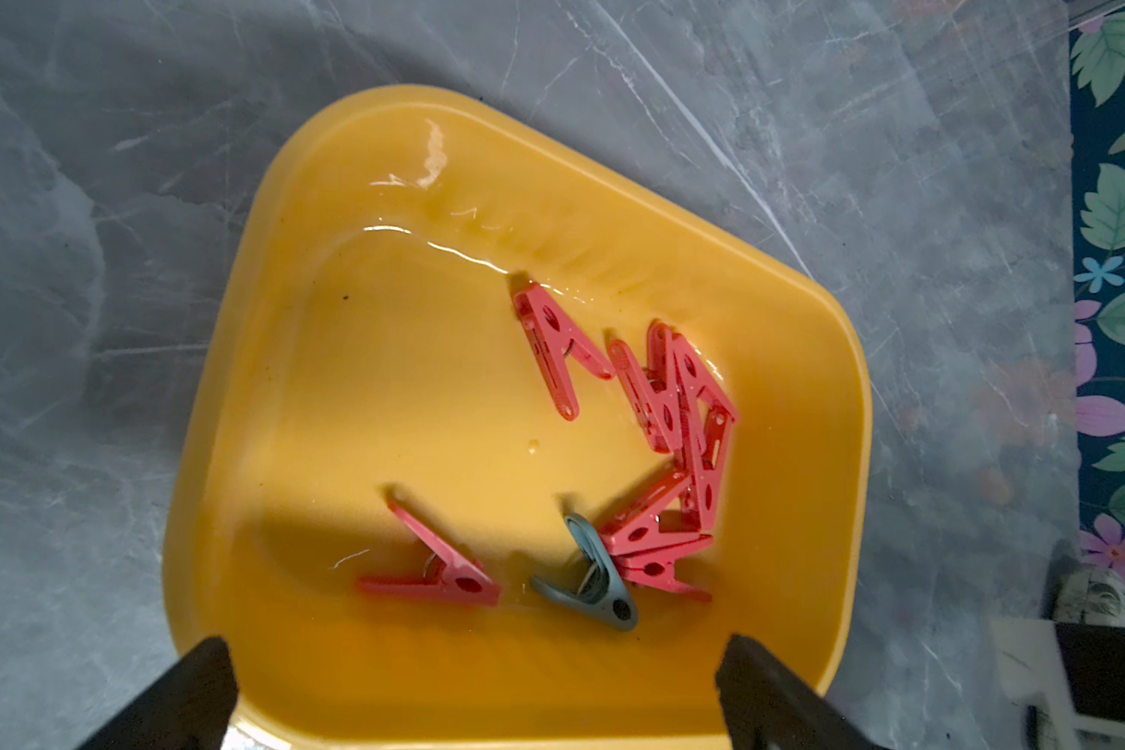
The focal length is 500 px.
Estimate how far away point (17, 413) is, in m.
0.15
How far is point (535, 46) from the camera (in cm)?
22.9
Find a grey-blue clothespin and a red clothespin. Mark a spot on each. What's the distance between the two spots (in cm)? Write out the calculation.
Grey-blue clothespin: at (602, 598), depth ≈ 21.3 cm
Red clothespin: at (558, 339), depth ≈ 21.1 cm
Difference in the image plane ≈ 10.4 cm
Depth difference = 21.3 − 21.1 = 0.2 cm
Straight-line distance = √(difference in the image plane² + depth difference²) = √(10.4² + 0.2²) = 10.4 cm
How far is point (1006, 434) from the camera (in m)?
0.40
